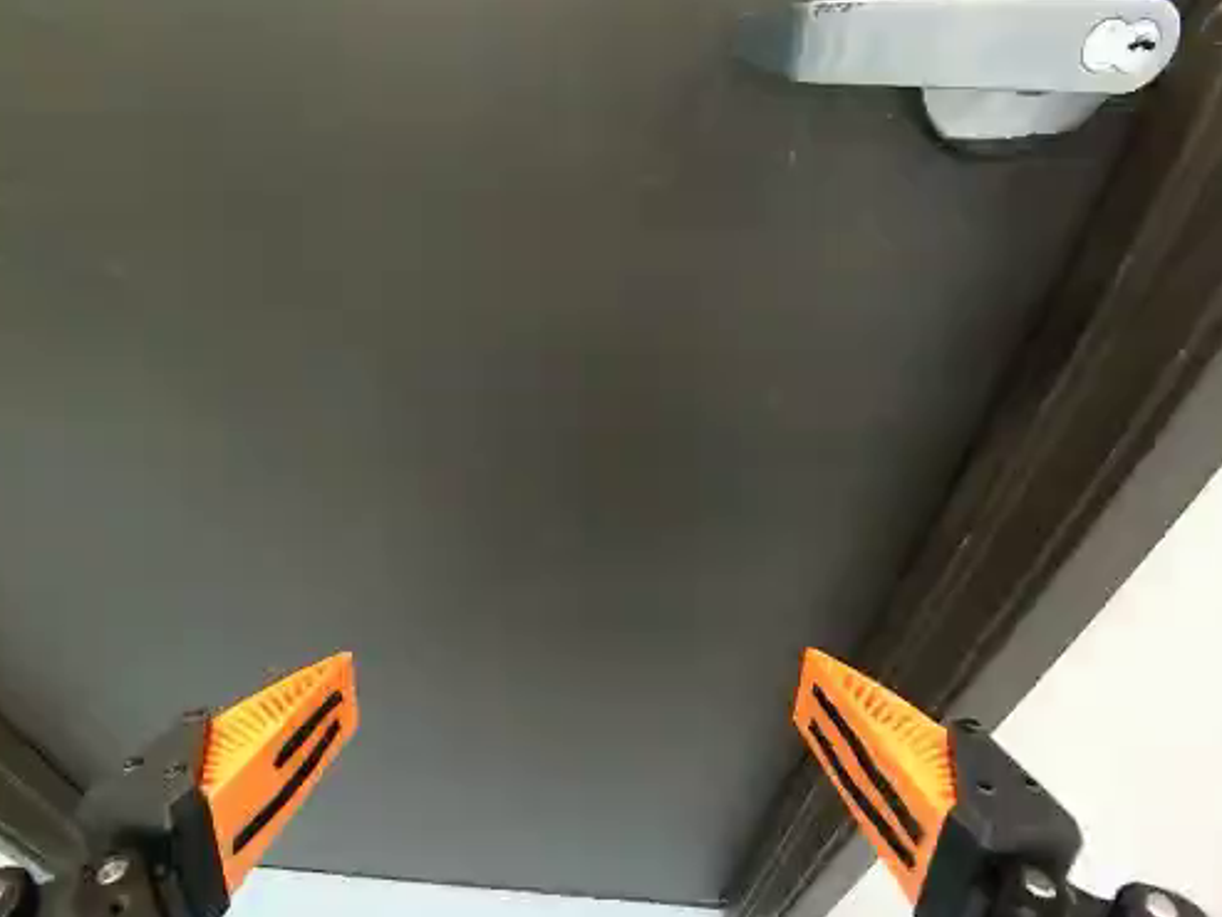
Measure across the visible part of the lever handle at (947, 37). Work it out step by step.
Real span ≈ 14.8 cm
Edge pixels: (739, 29), (1175, 47)
Span in pixels = √((1175 - 739)² + (47 - 29)²) = 436 px
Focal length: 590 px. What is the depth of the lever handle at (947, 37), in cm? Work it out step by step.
Depth = focal length · real span / span in pixels = 590 · 14.8 / 436 = 20.0 cm
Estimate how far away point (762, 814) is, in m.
0.68
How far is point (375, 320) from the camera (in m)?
0.34
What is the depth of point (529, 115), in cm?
26.6
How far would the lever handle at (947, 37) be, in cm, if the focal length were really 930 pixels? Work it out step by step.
Depth = focal length · real span / span in pixels = 930 · 14.8 / 436 = 31.6 cm
